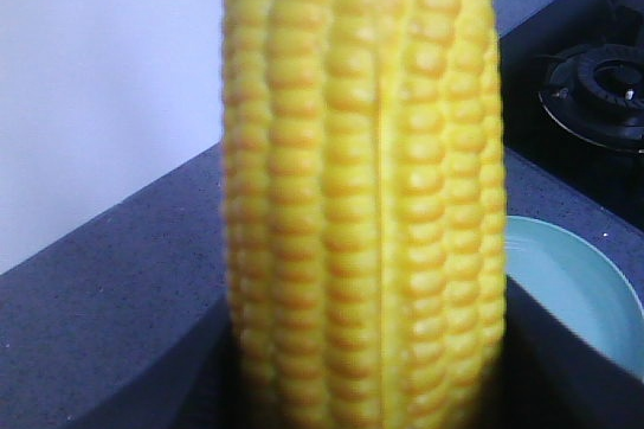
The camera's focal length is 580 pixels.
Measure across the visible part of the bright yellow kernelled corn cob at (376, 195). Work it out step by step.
Physical size ≈ 4.7 cm
Edge pixels: (225, 195), (506, 195)
Apparent size = 506 - 225 = 281 px
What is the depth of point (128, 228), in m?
0.505
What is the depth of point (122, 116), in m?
0.477
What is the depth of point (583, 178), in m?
0.545
